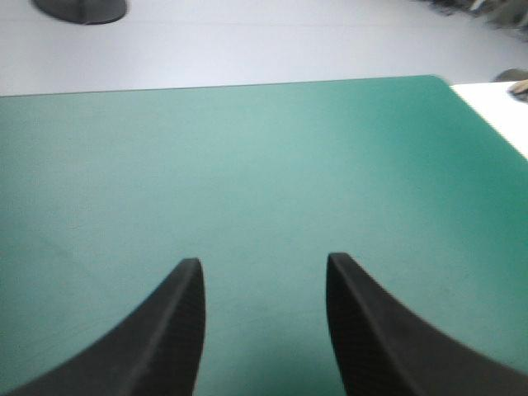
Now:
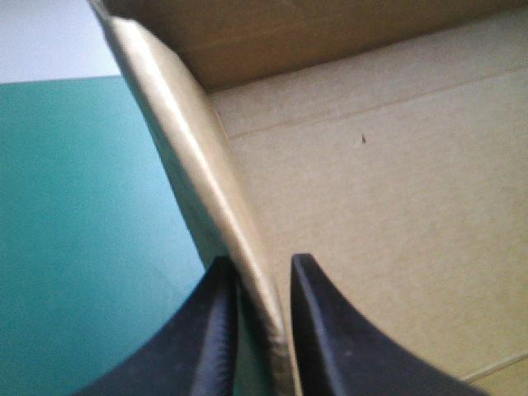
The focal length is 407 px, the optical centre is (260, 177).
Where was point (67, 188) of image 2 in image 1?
out of view
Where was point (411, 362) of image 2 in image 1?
on the gripper
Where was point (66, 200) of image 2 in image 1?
out of view
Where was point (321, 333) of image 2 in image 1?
on the gripper
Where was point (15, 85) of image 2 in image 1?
out of view
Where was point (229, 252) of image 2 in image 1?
moved
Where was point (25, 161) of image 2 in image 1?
out of view
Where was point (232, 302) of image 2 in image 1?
on the gripper
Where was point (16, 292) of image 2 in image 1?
out of view
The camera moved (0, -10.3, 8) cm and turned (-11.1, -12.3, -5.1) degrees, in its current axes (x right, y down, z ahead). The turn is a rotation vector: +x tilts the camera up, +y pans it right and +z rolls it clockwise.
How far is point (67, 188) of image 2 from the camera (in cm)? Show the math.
Same point in image 1: out of view, so can't triangulate
Depth ≈ 39.0 cm
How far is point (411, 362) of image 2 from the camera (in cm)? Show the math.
Same point in image 1: it moves with the camera, so can't triangulate
Depth ≈ 6.6 cm
